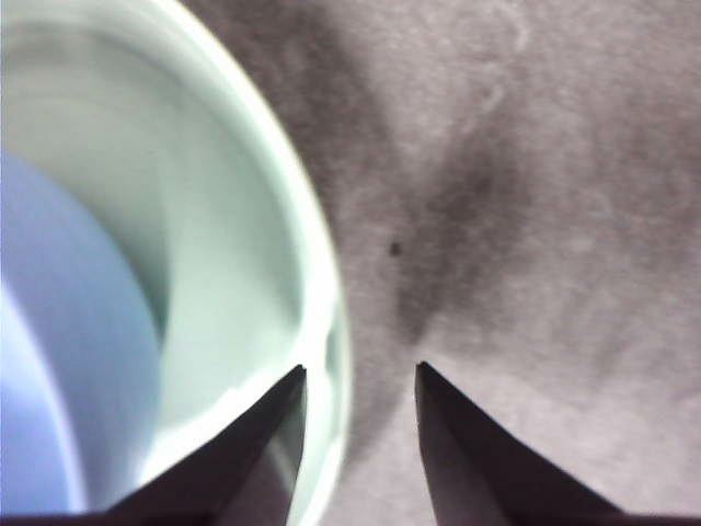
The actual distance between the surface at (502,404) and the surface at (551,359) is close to 1.9 centimetres.
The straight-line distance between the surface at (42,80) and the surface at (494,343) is 14.6 centimetres.
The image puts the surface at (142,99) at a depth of 13.4 centimetres.
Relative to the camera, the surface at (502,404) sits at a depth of 13.4 centimetres.
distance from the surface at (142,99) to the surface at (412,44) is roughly 7.3 centimetres
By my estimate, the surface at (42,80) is 14.0 centimetres from the camera.
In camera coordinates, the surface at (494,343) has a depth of 13.1 centimetres.
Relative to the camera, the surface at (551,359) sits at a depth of 12.8 centimetres.
